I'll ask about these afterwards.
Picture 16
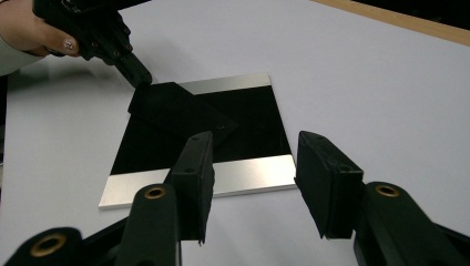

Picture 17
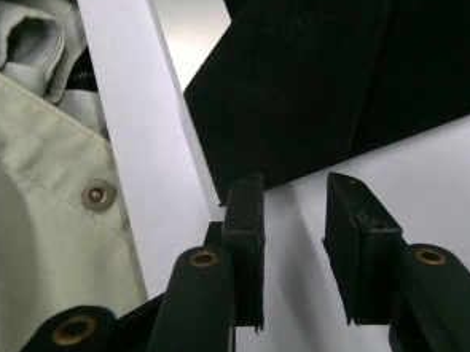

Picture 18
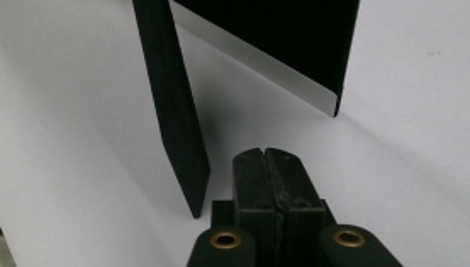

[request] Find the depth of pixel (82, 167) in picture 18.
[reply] 20.0 cm
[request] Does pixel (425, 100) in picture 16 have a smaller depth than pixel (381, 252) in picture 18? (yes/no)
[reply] No
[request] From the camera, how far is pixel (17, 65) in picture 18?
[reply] 23.9 cm
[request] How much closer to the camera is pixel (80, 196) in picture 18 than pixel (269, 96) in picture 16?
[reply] 7.2 cm
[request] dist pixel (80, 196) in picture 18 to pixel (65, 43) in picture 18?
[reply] 11.3 cm
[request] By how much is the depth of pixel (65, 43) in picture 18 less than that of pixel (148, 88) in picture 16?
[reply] 3.8 cm
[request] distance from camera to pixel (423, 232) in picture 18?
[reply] 17.6 cm
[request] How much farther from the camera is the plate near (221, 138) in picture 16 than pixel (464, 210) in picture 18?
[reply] 4.5 cm
